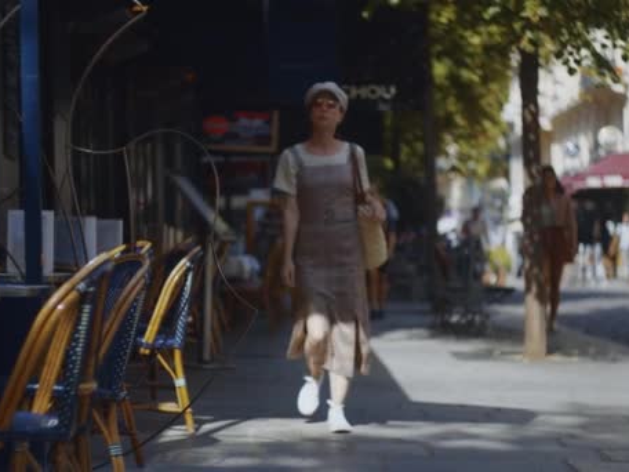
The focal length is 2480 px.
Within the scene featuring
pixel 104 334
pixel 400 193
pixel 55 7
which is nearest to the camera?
pixel 104 334

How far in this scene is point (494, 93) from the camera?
153 ft

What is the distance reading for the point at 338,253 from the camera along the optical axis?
559 inches

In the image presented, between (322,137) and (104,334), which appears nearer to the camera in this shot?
(104,334)

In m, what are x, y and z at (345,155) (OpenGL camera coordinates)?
(0.18, 0.47, -14.31)

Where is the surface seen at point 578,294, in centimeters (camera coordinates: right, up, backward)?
(532, -118, -4989)

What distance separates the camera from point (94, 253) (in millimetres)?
14178

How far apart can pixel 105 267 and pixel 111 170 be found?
15.2 meters

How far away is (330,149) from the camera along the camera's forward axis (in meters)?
14.3

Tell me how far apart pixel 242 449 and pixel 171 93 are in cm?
1600

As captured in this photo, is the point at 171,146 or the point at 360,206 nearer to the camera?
the point at 360,206

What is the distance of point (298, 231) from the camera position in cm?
1435

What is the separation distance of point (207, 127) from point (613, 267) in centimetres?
3517

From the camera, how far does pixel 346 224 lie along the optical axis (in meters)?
14.3

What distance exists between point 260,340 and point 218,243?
4.60 m

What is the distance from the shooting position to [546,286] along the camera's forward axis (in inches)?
880

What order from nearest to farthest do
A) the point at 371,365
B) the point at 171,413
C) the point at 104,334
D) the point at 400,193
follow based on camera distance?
1. the point at 104,334
2. the point at 171,413
3. the point at 371,365
4. the point at 400,193

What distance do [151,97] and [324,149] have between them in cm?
1253

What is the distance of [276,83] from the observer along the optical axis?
2076 cm

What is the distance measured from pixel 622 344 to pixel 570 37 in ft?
20.4

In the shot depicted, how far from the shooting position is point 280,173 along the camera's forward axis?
14.3 meters

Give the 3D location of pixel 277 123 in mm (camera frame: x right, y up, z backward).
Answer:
(-519, 1595, -35157)
